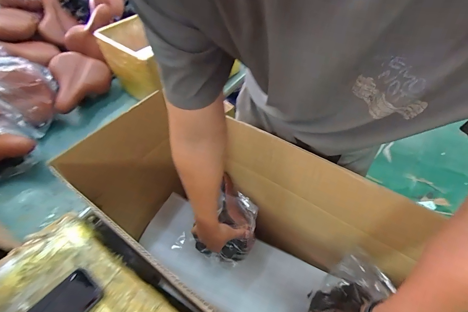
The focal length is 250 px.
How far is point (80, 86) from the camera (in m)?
0.86
